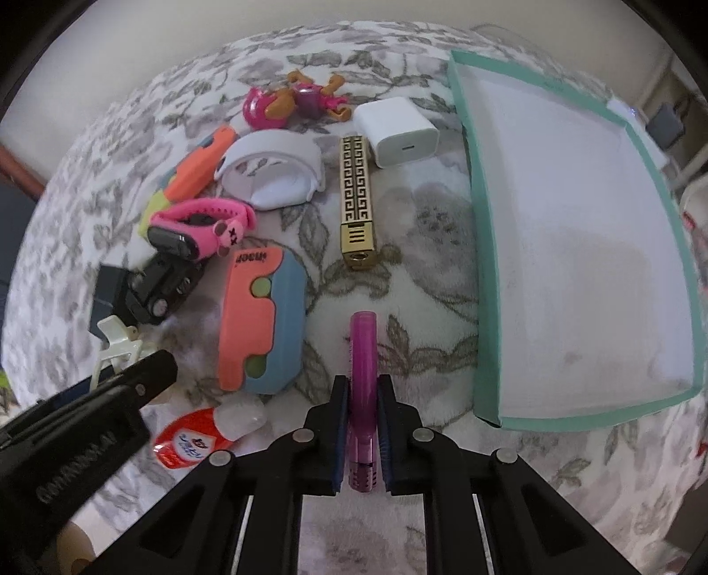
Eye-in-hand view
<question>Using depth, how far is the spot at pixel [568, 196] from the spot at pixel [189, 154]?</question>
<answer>Somewhere around 0.286 meters.</answer>
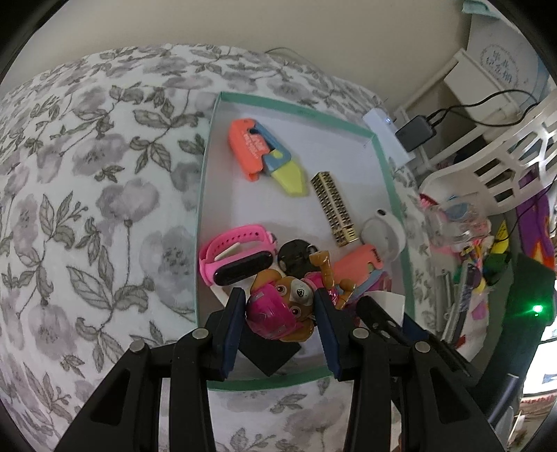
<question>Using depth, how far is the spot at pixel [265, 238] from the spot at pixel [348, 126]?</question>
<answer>Somewhere around 0.221 meters.</answer>
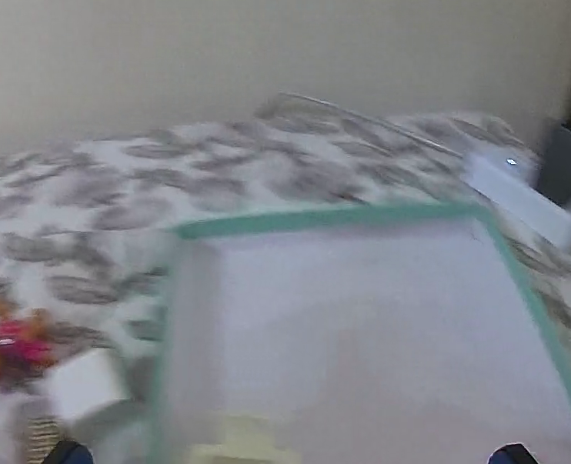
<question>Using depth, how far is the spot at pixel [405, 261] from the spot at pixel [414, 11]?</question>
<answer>Somewhere around 0.315 meters.</answer>
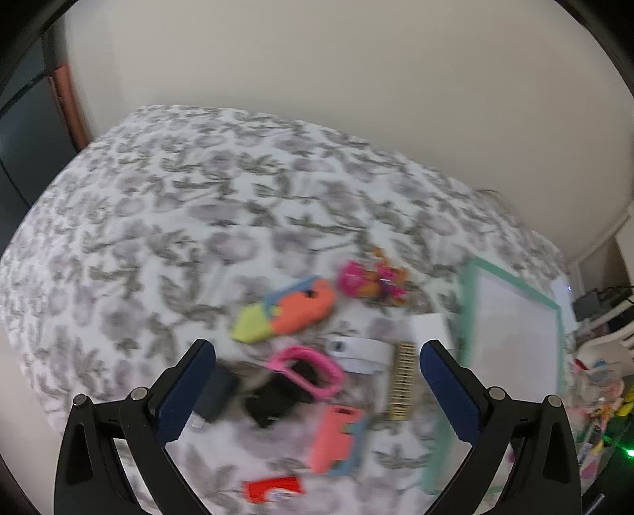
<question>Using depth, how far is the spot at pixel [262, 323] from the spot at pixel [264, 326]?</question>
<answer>Somewhere around 0.003 meters.</answer>
